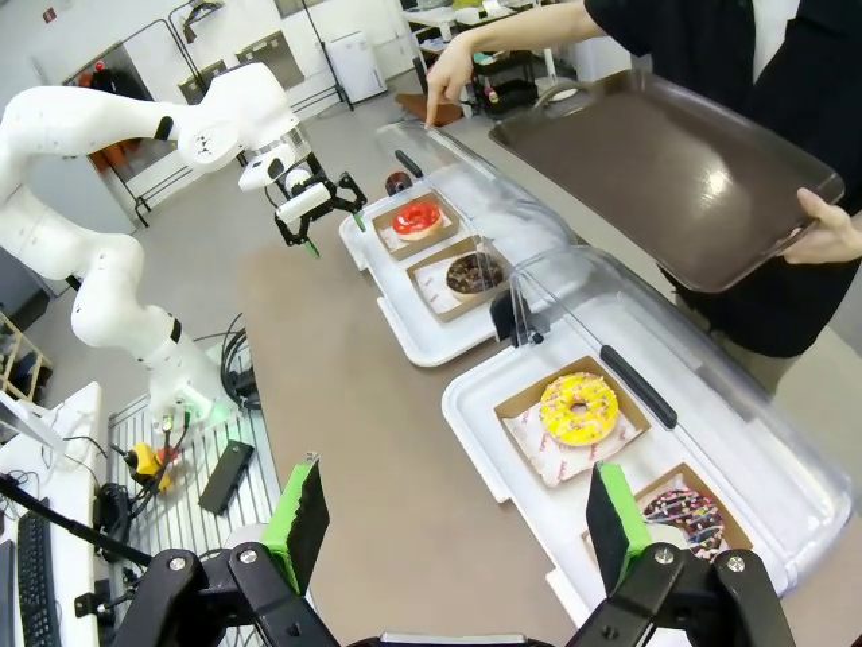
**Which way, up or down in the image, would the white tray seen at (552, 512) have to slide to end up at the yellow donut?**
up

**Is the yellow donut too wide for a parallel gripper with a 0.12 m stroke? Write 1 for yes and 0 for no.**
0

